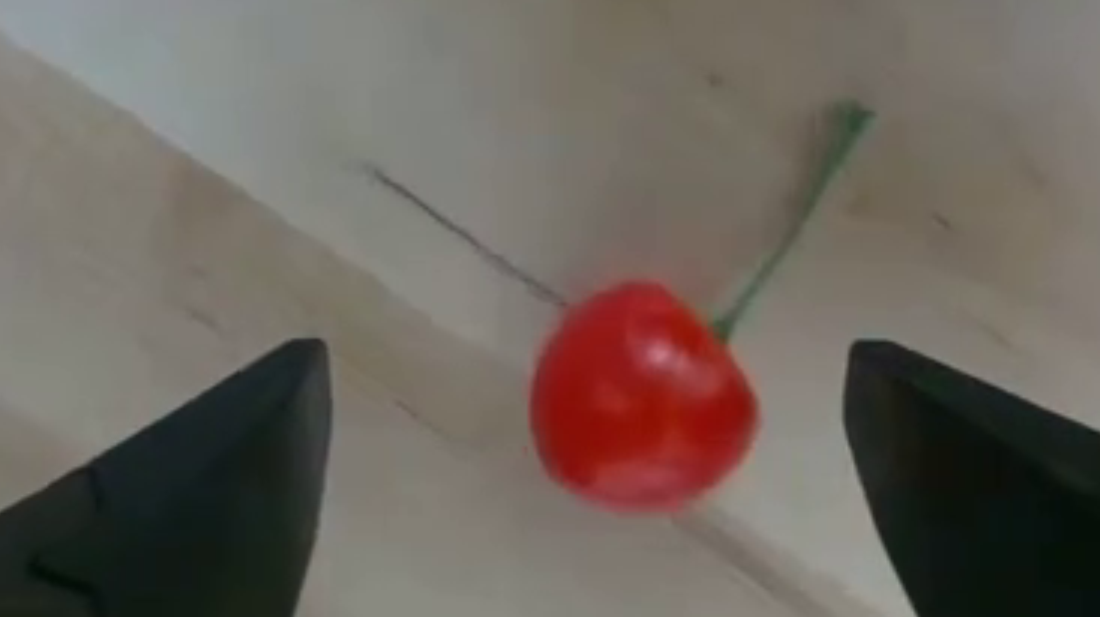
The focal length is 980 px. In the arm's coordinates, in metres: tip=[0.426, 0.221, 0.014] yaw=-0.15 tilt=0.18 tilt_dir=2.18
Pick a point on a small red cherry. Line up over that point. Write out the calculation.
Small red cherry: at (639, 393)
Spot straight below the gripper: (620, 384)
Offset right in the image ~ 0.002 m
Offset up in the image ~ -0.001 m
Image right, in the arm's axes = (cos(yaw), sin(yaw)) = (cos(-0.15), sin(-0.15)) = (0.989, -0.149)
Image up, in the arm's axes = (-sin(yaw), cos(yaw)) = (0.149, 0.989)
Move = offset right * image right + offset up * image up = 0.002 * (0.989, -0.149) + (-0.001) * (0.149, 0.989) = (0.002, -0.001) m
Target = tip + move = (0.426, 0.221) + (0.002, -0.001) = (0.428, 0.220) m
Length of the move = sqrt(0.002**2 + (-0.001)**2) = 0.002 m
Lined up to begin with (within 0.02 m)? 0.002 < 0.02, so yes
